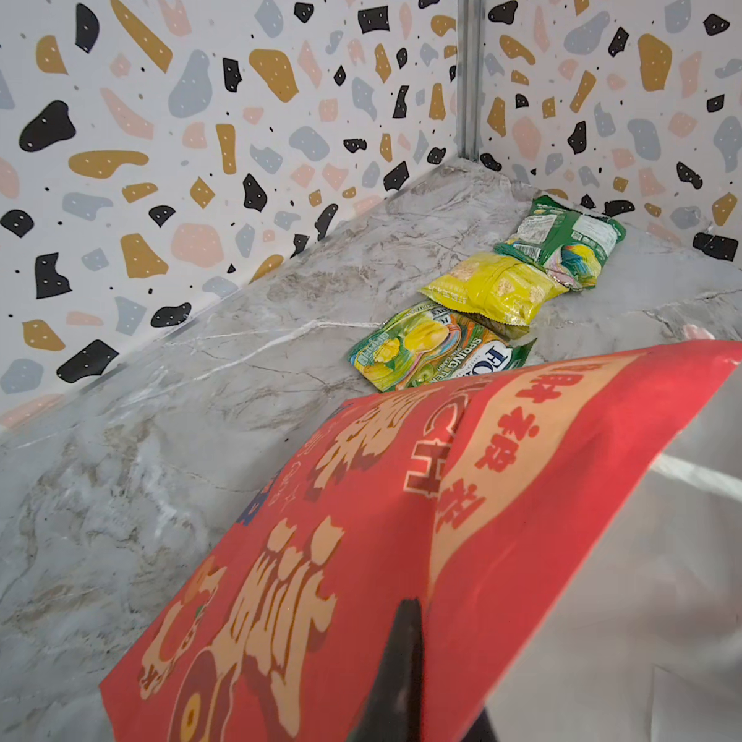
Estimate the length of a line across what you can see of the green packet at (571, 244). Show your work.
True span ~ 12.1 cm
Opposite edges: (523, 219), (605, 261)
Span in the image = sqrt((605 - 523)**2 + (261 - 219)**2) = 92 px
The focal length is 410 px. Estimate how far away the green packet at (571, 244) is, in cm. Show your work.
Depth = focal length * true span / span in the image = 410 * 12.1 / 92 = 53.9 cm
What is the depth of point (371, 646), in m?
0.10
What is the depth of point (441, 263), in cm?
55.2
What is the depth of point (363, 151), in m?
0.61
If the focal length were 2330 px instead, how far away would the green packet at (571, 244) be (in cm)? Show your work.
Depth = focal length * true span / span in the image = 2330 * 12.1 / 92 = 306.4 cm
